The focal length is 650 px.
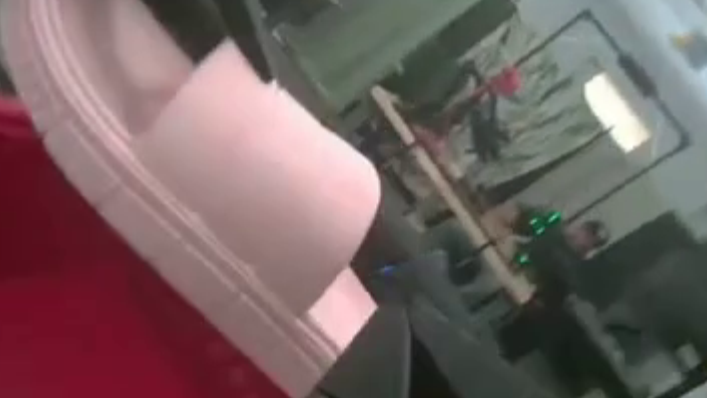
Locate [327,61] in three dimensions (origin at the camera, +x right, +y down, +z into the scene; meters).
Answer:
(-0.153, -0.797, 3.828)

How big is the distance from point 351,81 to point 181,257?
3637mm

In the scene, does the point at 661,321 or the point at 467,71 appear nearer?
the point at 661,321

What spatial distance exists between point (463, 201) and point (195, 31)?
298.6 centimetres

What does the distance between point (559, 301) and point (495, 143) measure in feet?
2.881

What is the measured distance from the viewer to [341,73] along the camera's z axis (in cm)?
379.4

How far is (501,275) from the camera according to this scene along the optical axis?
2944 millimetres

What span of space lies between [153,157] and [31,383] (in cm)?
43.4

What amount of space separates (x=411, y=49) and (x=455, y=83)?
1.054 feet

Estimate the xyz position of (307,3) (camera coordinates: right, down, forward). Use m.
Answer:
(-0.269, -1.132, 3.835)

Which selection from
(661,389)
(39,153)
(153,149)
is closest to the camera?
(153,149)

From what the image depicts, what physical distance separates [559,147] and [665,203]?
1.883 ft

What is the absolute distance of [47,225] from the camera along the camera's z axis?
541 millimetres

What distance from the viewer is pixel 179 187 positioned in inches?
7.68

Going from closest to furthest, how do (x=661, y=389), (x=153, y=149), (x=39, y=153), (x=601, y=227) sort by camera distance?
(x=153, y=149) → (x=39, y=153) → (x=661, y=389) → (x=601, y=227)

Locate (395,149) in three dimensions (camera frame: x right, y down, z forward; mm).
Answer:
(211, -251, 3332)

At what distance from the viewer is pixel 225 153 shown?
19.7cm

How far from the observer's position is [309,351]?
0.202 meters

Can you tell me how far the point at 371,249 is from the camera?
290.1 centimetres

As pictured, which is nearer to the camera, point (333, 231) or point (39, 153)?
point (333, 231)

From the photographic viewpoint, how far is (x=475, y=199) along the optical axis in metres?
3.381

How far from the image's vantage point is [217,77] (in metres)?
0.206
